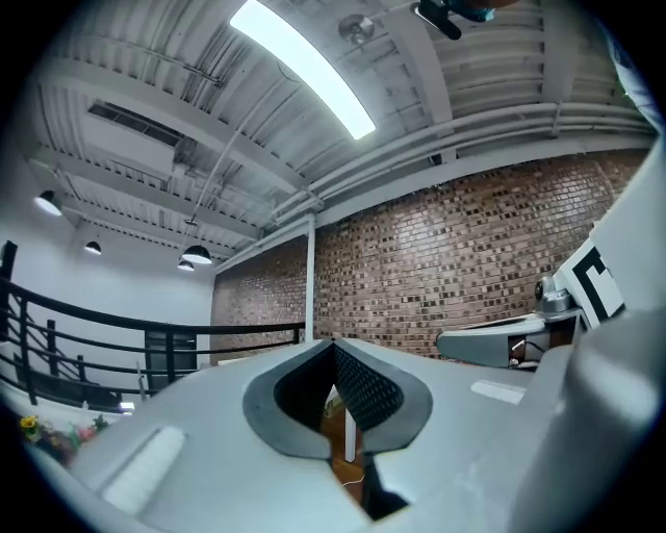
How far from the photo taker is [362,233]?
6.225ft

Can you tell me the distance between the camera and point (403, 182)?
5.540 feet

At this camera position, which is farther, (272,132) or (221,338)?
(221,338)

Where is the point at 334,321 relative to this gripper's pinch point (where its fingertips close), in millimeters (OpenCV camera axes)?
(-2, 652, 1744)

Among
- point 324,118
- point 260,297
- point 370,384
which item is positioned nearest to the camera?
point 370,384

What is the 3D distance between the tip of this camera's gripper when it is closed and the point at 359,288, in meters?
1.691

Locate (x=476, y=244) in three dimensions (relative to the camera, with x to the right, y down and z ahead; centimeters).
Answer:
(130.0, -17.8, 114.8)

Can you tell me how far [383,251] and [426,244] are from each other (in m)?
0.456

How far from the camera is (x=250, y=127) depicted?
1288mm

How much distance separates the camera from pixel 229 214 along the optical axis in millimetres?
2809

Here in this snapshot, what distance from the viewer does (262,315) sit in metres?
2.769

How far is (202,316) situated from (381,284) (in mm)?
5363

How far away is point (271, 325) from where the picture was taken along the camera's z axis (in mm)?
1633

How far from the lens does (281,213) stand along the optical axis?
2582 millimetres

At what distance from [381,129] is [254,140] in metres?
1.463

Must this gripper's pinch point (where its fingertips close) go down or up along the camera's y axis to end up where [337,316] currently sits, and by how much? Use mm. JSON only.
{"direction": "down", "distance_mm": 594}

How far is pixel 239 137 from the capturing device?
130.2cm

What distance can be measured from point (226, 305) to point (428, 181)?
17.652ft

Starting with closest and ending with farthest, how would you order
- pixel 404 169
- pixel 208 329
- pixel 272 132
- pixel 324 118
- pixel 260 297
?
pixel 208 329 → pixel 324 118 → pixel 272 132 → pixel 404 169 → pixel 260 297

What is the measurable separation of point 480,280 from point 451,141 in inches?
52.90

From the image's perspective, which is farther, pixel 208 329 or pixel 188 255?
pixel 188 255

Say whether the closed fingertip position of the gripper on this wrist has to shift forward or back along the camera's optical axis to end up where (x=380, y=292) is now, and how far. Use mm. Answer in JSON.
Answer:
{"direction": "forward", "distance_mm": 1498}

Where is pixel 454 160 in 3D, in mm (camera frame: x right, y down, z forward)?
(1368, -1172, 1342)

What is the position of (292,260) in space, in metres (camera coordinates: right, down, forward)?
(-0.684, -0.046, 2.566)

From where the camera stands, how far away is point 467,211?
122.9 centimetres

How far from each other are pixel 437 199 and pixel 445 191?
0.137 meters
